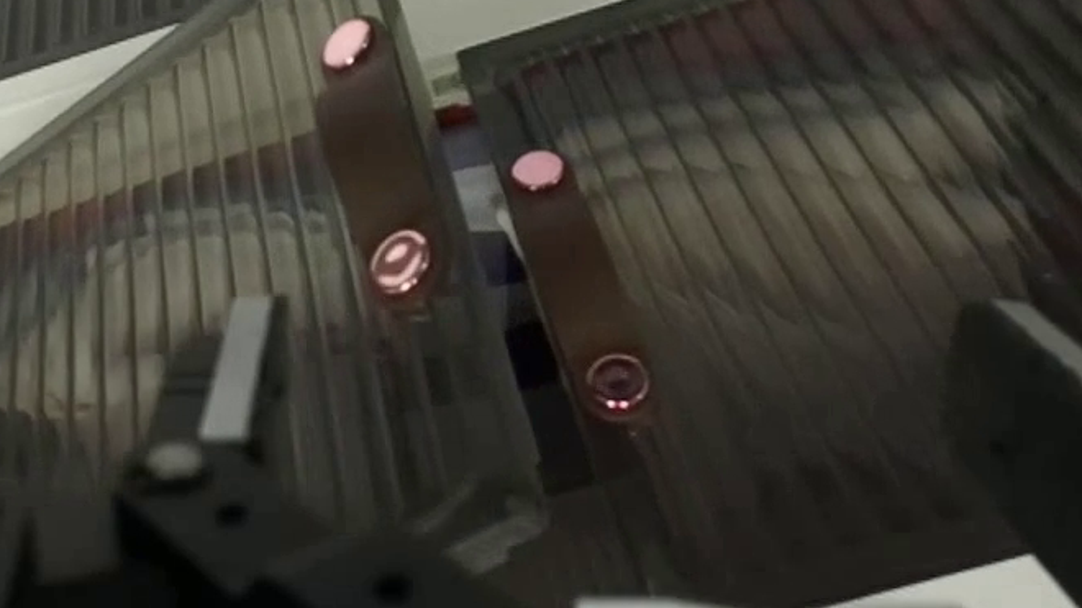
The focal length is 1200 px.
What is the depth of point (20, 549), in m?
0.102
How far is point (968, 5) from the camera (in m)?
0.372
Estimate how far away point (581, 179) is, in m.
0.368
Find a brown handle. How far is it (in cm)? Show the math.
Location: (577, 289)
Edges: (538, 302), (617, 273)
Apparent span = √((617 - 538)² + (302 - 273)²) = 84 px
Real span ≈ 2.3 cm
Distance from the camera = focal length × real span / apparent span = 1200 × 2.3 / 84 = 32.9 cm
